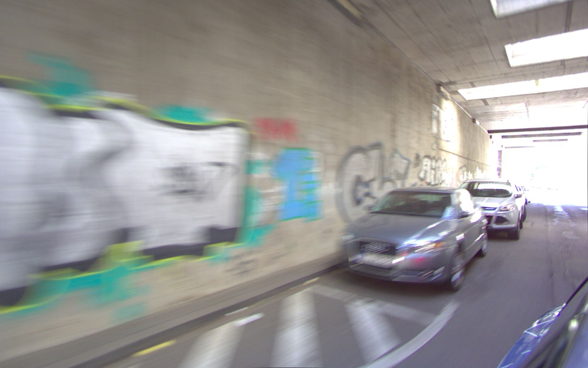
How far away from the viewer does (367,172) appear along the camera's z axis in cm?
713

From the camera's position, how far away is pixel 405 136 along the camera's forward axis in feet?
29.4

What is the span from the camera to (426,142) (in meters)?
10.5

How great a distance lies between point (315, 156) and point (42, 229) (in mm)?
4016

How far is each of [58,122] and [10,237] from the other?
0.96 m

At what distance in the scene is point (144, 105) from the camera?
318 cm

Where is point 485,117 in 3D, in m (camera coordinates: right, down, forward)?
(12.02, -3.73, 18.68)

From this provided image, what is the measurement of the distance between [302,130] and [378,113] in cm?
314

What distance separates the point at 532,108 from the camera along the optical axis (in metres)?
15.9

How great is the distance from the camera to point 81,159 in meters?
2.75

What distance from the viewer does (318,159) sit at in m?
5.59

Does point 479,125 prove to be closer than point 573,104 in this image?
No

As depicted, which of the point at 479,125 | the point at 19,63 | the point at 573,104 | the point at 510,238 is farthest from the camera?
the point at 479,125

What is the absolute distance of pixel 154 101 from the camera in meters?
3.26

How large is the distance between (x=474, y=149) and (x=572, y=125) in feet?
27.2

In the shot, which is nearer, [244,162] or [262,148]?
[244,162]

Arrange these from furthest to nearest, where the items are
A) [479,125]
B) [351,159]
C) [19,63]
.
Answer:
[479,125] > [351,159] > [19,63]

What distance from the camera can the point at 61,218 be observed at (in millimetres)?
2624

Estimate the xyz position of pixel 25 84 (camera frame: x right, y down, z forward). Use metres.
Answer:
(-2.13, -0.74, 2.45)

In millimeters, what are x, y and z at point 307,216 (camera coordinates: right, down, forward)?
(296, 616, 5341)

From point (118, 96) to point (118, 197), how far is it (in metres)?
0.95

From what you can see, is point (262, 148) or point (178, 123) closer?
point (178, 123)

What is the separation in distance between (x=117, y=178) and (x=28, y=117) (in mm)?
814
